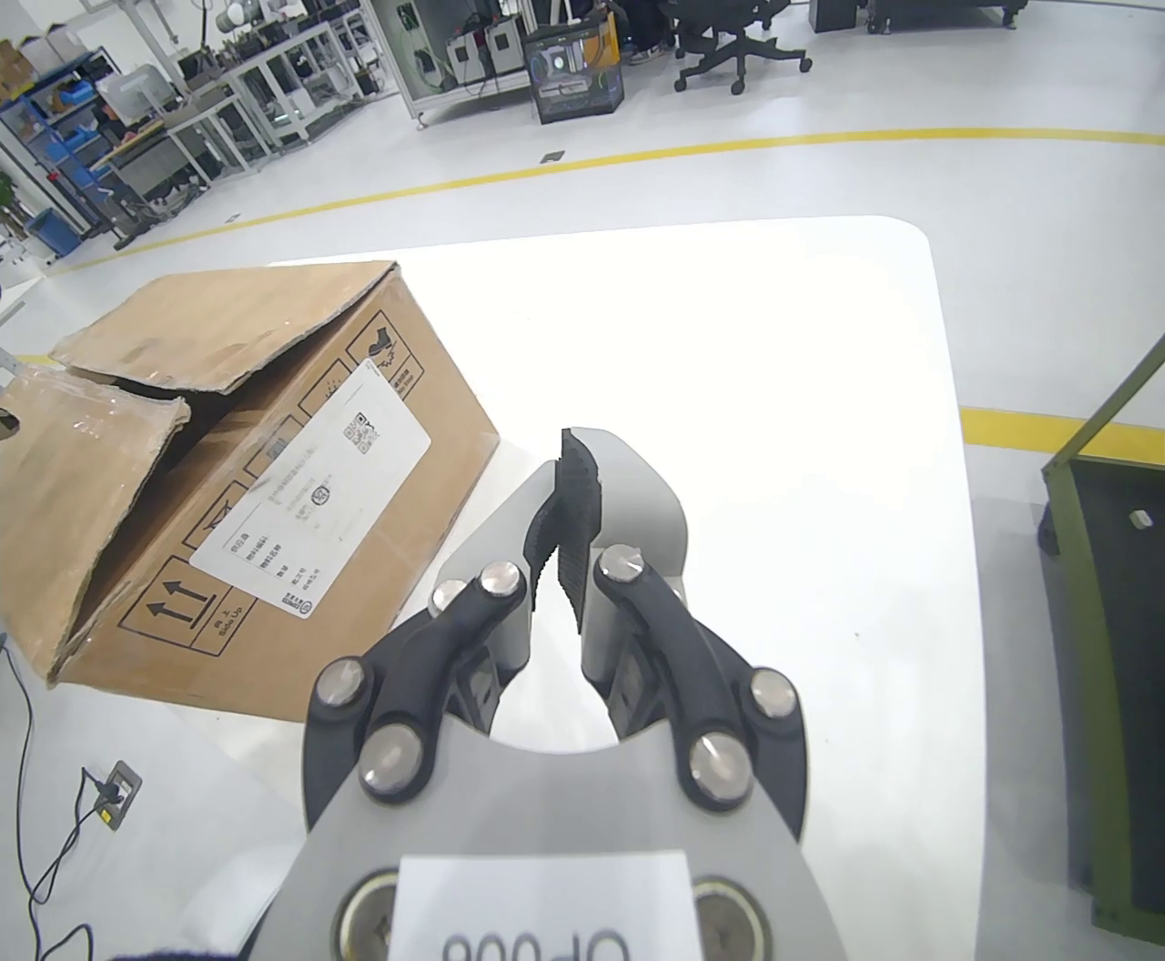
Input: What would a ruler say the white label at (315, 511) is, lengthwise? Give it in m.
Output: 0.13 metres
